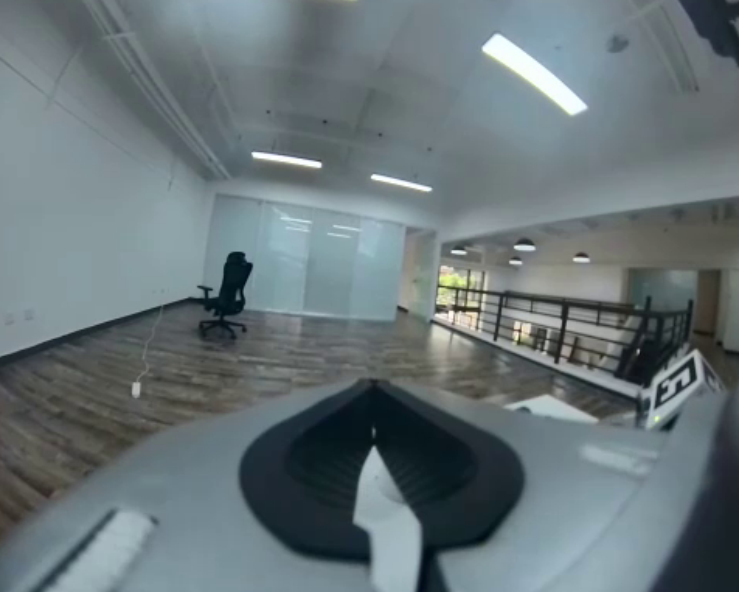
What's the camera's distance to the surface at (424, 264)?
1) 534 cm
2) 1149 cm

1) 534 cm

the surface at (193, 115) further from lens than the surface at (263, 229)
1) Yes
2) No

2) No

Estimate the camera's range to the surface at (247, 145).
1) 251 cm
2) 365 cm

2) 365 cm

